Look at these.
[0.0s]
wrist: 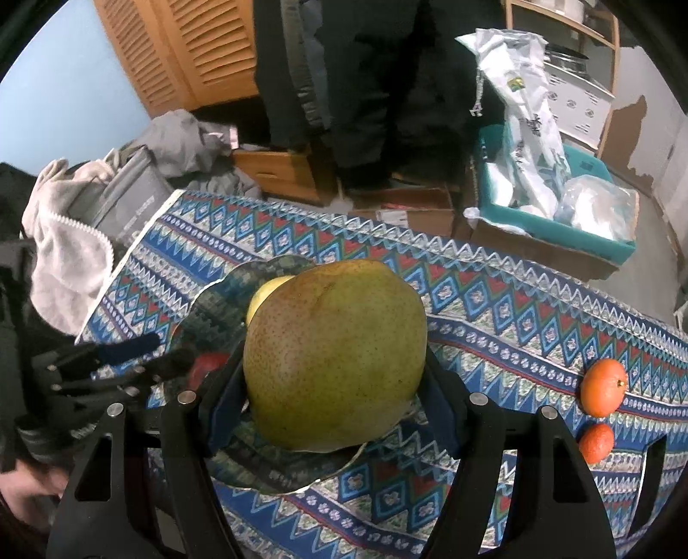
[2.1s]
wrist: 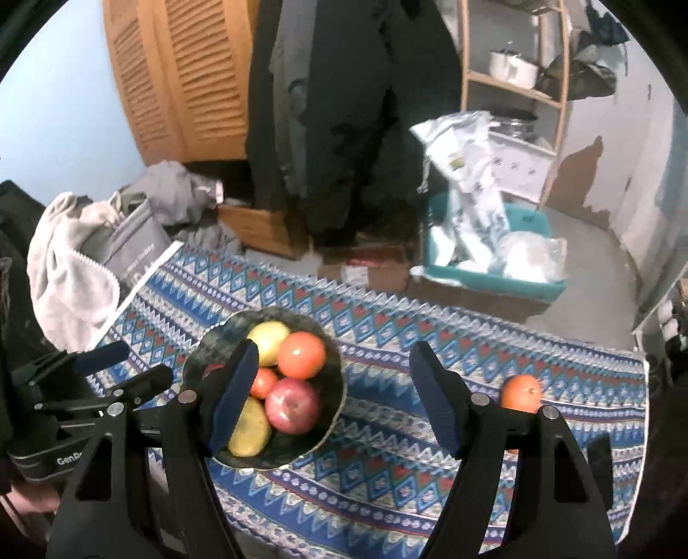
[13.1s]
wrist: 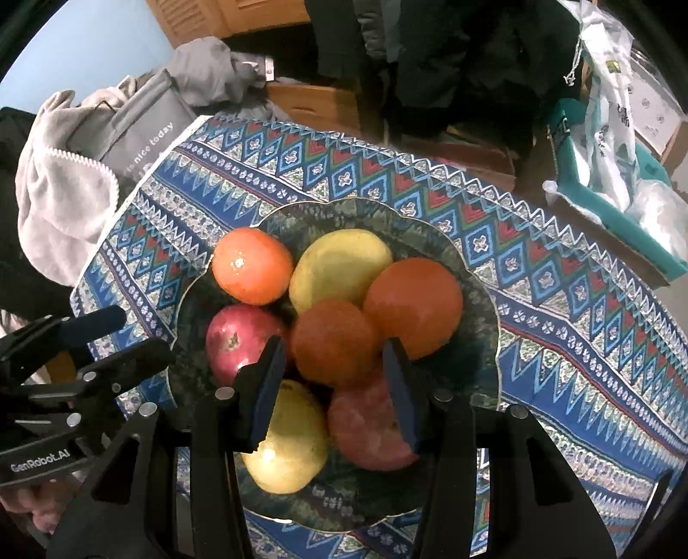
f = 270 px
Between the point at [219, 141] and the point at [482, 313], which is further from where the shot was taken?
The point at [219, 141]
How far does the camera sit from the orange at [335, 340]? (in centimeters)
14.1 centimeters
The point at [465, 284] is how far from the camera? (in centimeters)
15.7 centimeters
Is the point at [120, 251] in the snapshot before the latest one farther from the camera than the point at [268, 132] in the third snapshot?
Yes
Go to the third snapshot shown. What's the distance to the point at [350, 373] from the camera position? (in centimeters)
13.7 centimeters
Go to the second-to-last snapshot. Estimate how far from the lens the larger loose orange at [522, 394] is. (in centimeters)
26.1 centimeters
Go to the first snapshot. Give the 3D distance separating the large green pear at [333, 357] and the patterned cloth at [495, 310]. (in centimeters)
22.7 centimeters
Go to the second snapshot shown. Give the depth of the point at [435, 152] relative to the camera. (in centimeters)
43.6 centimeters
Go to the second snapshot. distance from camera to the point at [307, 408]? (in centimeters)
28.6 centimeters
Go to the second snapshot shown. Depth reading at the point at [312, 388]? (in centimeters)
30.6 centimeters
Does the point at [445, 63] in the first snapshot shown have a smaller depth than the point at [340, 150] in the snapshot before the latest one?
Yes
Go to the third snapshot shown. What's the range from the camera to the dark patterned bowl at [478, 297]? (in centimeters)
15.1 centimeters
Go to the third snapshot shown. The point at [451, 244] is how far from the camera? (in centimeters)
16.7 centimeters
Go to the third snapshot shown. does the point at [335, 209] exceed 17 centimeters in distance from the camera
Yes
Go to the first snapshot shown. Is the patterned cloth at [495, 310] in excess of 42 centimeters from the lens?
No
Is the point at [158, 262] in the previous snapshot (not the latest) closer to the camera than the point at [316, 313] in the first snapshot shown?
No
